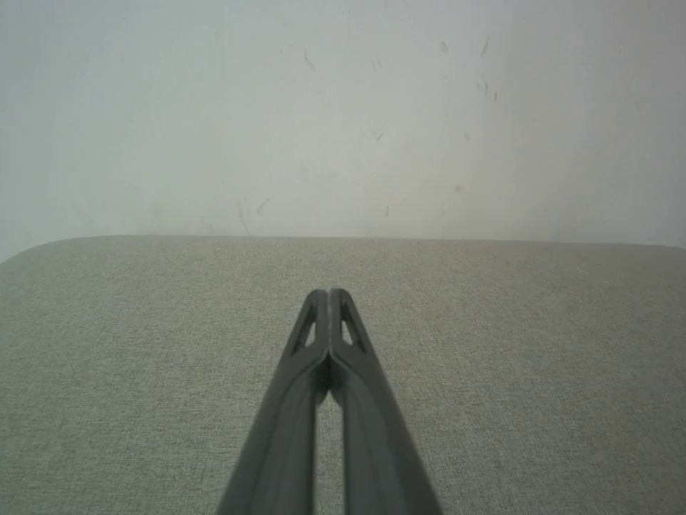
Operator: Range to point <306, 30> (inches)? Reply in plain English.
Robot: It's 19.3 in away.
Operator: what's the real distance point <477, 484> to point <306, 30>
(in inches) Reply in plain English.
Robot: I'd say 21.6 in.
Operator: Which sits closer to the camera, point <483, 280> or point <11, 496>, in this frame? Reply in plain English.
Robot: Closer: point <11, 496>
Operator: Compare point <223, 315> with point <460, 144>: which one is closer to the camera? Reply in plain English.
Robot: Point <223, 315>.
Operator: Depth to point <103, 56>, please. (in inches) Reply in plain English.
Robot: The depth is 19.2 in.
